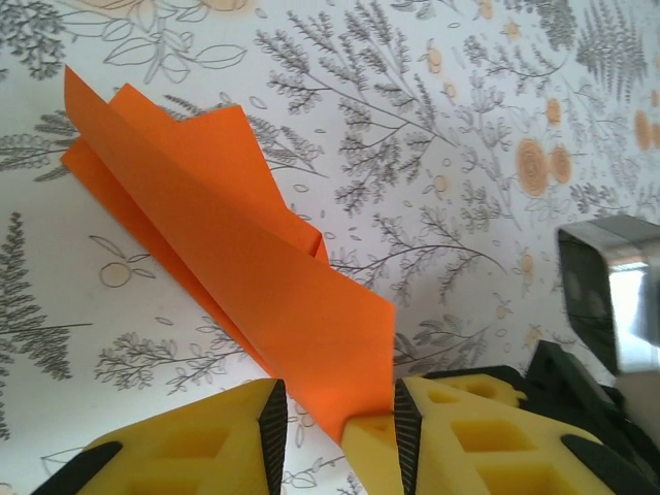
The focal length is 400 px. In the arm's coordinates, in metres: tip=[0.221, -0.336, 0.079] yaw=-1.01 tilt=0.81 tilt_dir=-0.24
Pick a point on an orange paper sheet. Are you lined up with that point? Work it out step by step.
Orange paper sheet: at (191, 188)
Going straight down, the gripper lands at: (232, 355)
Gap right in the image ≈ -0.023 m
Gap up in the image ≈ 0.054 m
Image right, in the arm's axes = (cos(yaw), sin(yaw)) = (cos(-1.01), sin(-1.01)) = (0.532, -0.847)
Image up, in the arm's axes = (-sin(yaw), cos(yaw)) = (0.847, 0.532)
Move = gap right · image right + gap up · image up = -0.023 · (0.532, -0.847) + 0.054 · (0.847, 0.532) = (0.034, 0.048) m
Target = tip + move = (0.221, -0.336) + (0.034, 0.048) = (0.255, -0.288) m
Distance to move = √(0.034² + 0.048²) = 0.059 m
Lined up (within 0.02 m)? 0.059 ≥ 0.02, so no
